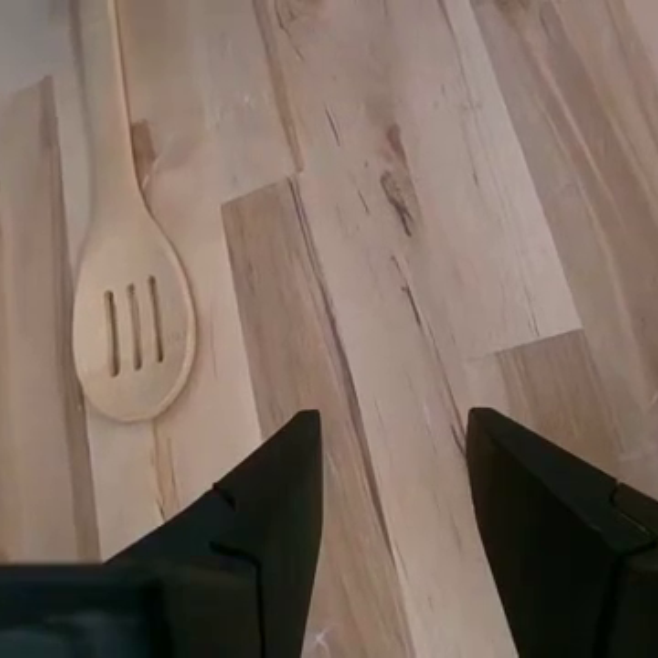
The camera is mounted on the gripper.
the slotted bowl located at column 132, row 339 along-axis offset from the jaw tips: 16.3 cm
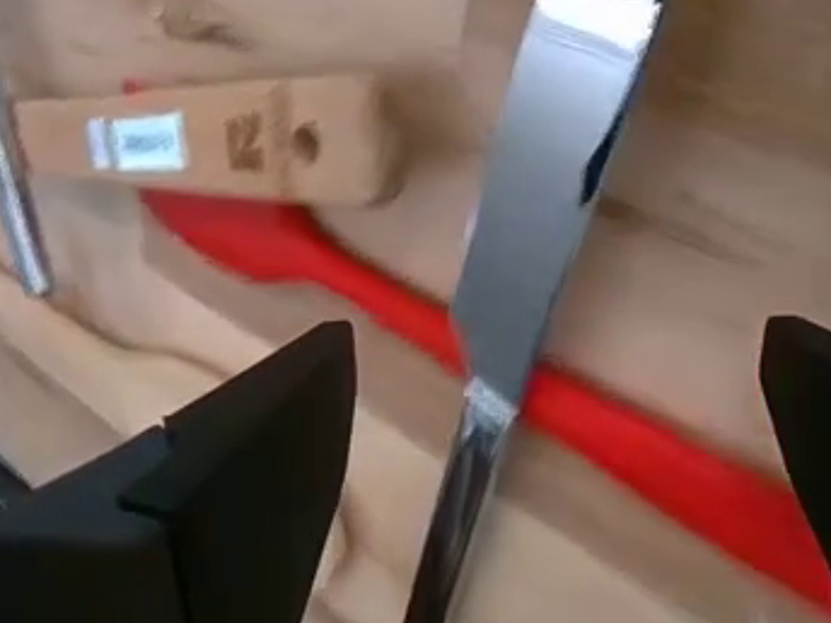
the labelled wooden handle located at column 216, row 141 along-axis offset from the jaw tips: 6.6 cm
